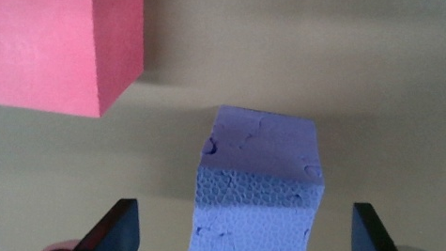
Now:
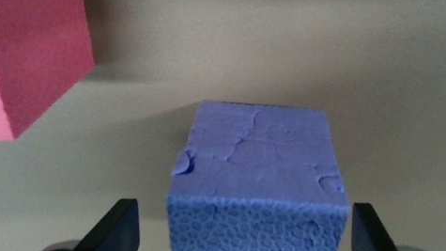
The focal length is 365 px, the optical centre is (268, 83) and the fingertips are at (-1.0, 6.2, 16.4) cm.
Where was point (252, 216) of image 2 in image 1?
[255, 187]
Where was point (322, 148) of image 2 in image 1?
[309, 147]
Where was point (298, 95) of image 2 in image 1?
[294, 107]
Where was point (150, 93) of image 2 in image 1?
[183, 95]
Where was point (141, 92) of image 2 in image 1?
[176, 94]
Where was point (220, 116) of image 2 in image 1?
[234, 117]
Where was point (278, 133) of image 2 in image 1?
[277, 133]
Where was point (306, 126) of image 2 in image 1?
[299, 131]
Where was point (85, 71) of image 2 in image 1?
[138, 74]
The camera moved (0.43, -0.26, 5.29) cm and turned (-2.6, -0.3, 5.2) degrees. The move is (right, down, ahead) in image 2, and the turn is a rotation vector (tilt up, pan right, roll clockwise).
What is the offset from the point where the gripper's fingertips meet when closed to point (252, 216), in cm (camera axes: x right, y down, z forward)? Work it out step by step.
Match in image 1: (255, 187)
Lens distortion: small
Corrected for the turn = (255, 187) rotated by (2.6, 0.3, -5.2) degrees = (266, 170)
Shift in y = 170 − 216 = -46 px
Pixels from centre = 170 − 83 = 87 px
Depth = (focal length × move down − pixels from centre × move ahead) ÷ shift = (365 × (-0.26) − 87 × 5.29) ÷ (-46) = (-94.9 − 460.23) ÷ (-46) = -555.13 ÷ (-46) = 12.1 cm
Right of the camera = (x − centre x) × depth ÷ focal length = (252 − 268) × 12.1 ÷ 365 = -0.5 cm
Down from the camera = (y − centre y) × depth ÷ focal length = (216 − 83) × 12.1 ÷ 365 = 4.4 cm
Offset = (right, down, depth) − fingertips = (-0.5, 4.4, 12.1) − (-1.0, 6.2, 16.4) = (0.5, -1.8, -4.3) cm
Between the fingers? no
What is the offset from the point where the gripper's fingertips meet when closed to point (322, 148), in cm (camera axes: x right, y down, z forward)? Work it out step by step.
Match in image 1: (309, 147)
Lens distortion: small
Corrected for the turn = (309, 147) rotated by (2.6, 0.3, -5.2) degrees = (316, 126)
Shift in y = 126 − 148 = -22 px
Pixels from centre = 126 − 83 = 43 px
Depth = (focal length × move down − pixels from centre × move ahead) ÷ shift = (365 × (-0.26) − 43 × 5.29) ÷ (-22) = (-94.9 − 227.47) ÷ (-22) = -322.37 ÷ (-22) = 14.7 cm
Right of the camera = (x − centre x) × depth ÷ focal length = (322 − 268) × 14.7 ÷ 365 = 2.2 cm
Down from the camera = (y − centre y) × depth ÷ focal length = (148 − 83) × 14.7 ÷ 365 = 2.6 cm
Offset = (right, down, depth) − fingertips = (2.2, 2.6, 14.7) − (-1.0, 6.2, 16.4) = (3.2, -3.6, -1.7) cm
Between the fingers? no
